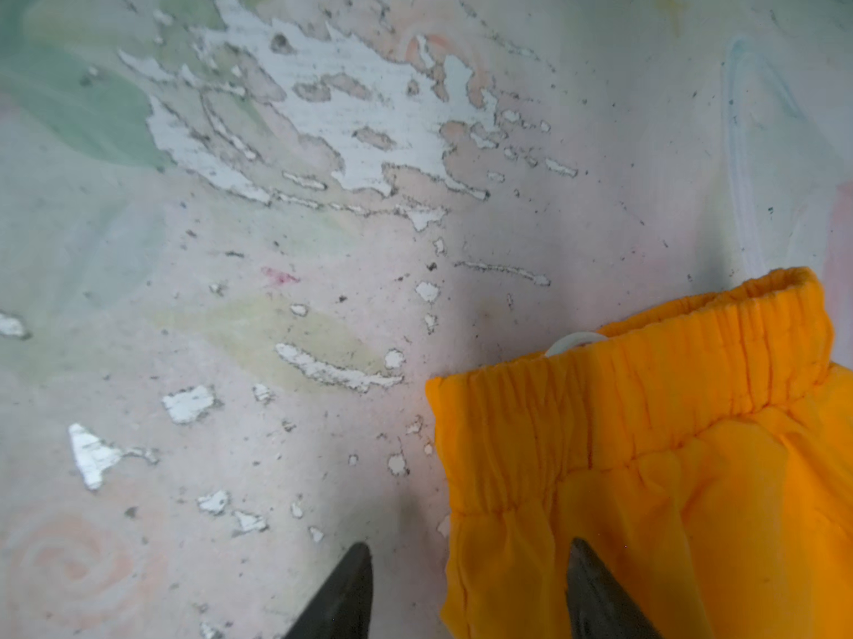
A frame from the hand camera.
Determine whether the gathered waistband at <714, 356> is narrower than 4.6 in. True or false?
true
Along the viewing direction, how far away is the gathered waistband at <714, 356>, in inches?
5.8 in
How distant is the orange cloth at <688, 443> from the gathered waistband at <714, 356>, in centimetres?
3.4 cm
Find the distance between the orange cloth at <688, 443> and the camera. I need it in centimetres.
14.6 cm
